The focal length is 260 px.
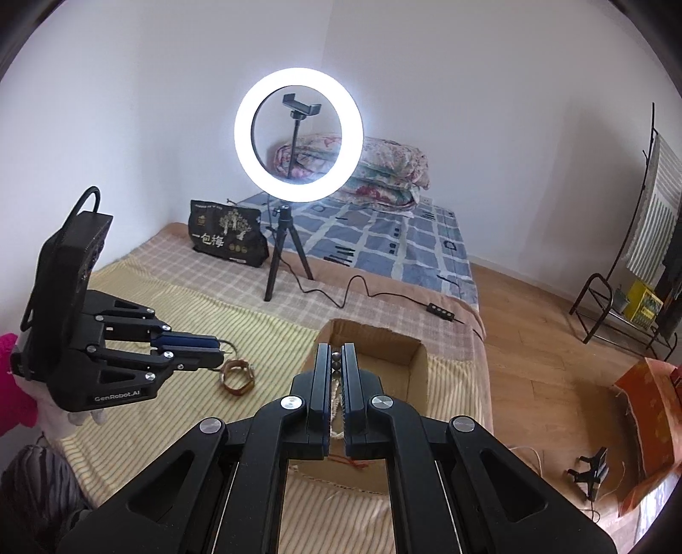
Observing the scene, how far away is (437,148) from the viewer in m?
1.335

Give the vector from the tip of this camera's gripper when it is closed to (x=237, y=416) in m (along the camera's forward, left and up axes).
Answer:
(0.192, 0.140, -0.153)

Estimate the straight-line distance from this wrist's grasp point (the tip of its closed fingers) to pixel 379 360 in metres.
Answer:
0.333

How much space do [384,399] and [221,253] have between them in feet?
2.143

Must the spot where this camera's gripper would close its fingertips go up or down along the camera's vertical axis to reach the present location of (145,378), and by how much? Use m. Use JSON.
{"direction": "down", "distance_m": 0.024}

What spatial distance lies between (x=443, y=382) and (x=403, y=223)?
81.0 centimetres

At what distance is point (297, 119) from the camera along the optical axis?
37.9cm

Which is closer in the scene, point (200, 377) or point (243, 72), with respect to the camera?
point (200, 377)

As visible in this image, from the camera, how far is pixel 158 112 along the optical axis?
1.672 ft

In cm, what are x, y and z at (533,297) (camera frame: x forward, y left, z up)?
(136.4, -130.3, -9.4)

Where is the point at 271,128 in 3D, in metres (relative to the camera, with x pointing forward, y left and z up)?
(1.100, 0.312, 0.759)

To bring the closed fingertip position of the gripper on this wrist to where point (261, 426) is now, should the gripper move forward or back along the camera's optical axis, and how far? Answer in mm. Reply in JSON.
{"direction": "back", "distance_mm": 64}

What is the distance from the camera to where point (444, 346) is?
493 mm

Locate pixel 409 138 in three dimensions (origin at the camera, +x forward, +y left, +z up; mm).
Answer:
(1361, -446, 868)

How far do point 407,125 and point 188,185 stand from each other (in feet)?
4.081

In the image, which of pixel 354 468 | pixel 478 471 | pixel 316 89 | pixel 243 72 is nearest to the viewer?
pixel 478 471

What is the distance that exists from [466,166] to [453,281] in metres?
1.004

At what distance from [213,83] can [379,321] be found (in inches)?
36.91

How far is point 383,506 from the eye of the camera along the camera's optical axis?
240 millimetres

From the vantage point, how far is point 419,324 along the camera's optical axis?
1.773ft

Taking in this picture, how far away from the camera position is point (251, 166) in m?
0.464

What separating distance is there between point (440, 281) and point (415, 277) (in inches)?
3.25

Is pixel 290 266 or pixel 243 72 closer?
pixel 290 266

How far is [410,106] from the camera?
124.8 centimetres

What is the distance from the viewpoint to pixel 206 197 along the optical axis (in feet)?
2.883

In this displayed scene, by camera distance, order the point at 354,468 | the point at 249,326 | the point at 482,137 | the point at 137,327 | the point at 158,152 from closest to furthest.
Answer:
the point at 137,327 → the point at 354,468 → the point at 249,326 → the point at 158,152 → the point at 482,137

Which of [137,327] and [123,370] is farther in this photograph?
[137,327]
